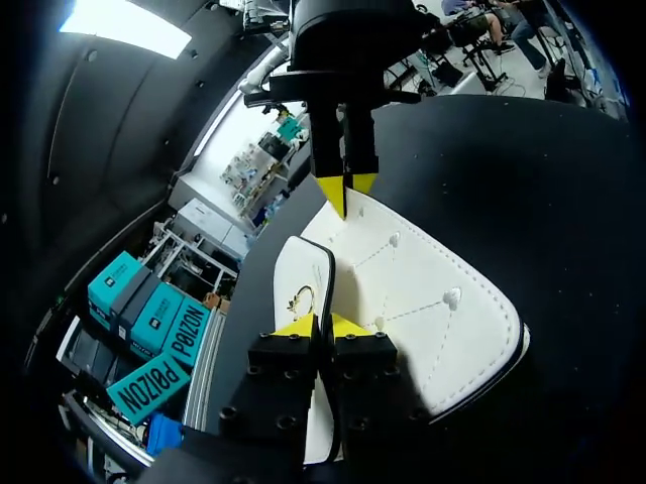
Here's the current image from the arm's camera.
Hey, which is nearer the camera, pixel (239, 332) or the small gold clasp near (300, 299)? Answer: the small gold clasp near (300, 299)
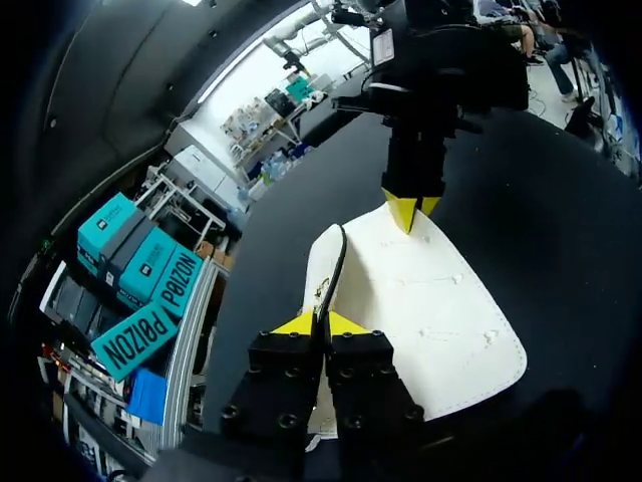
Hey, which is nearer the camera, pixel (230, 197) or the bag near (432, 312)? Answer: the bag near (432, 312)
